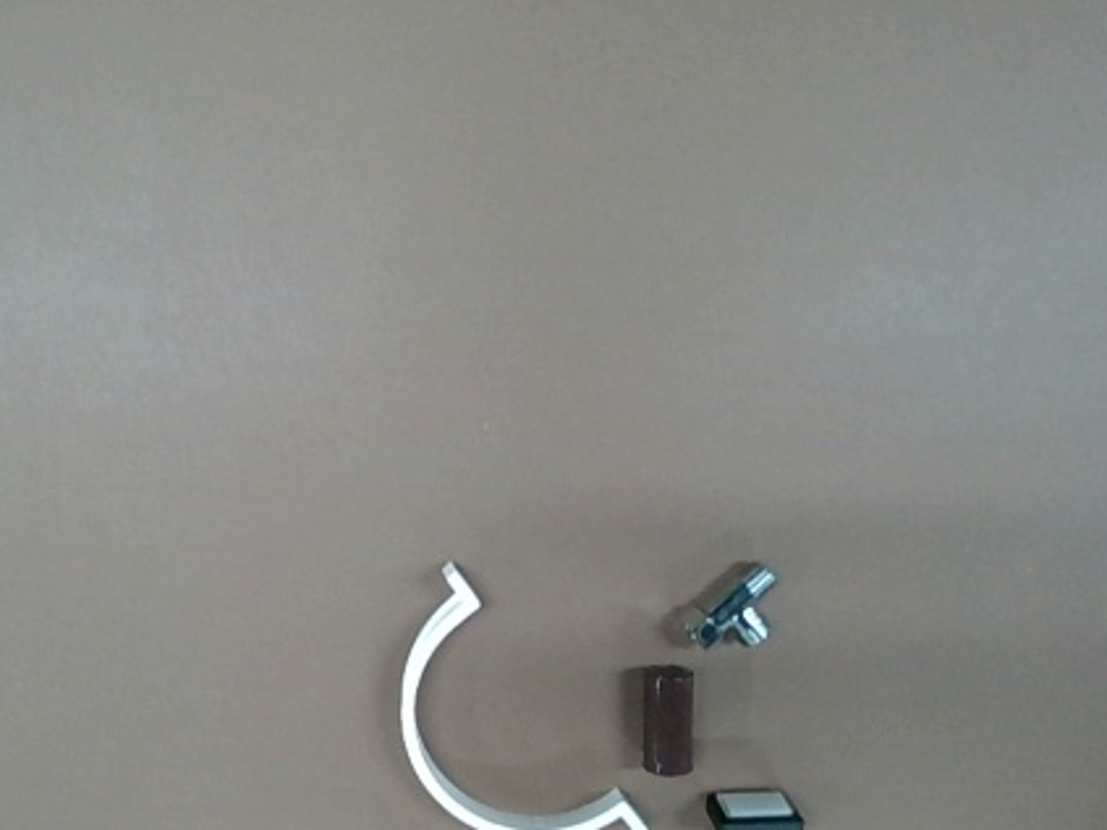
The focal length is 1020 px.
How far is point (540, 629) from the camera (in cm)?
60.9
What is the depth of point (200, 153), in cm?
56.3
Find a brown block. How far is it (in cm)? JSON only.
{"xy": [666, 718], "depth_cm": 59.7}
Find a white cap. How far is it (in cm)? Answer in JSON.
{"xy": [752, 820], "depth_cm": 60.2}
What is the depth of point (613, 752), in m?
0.622
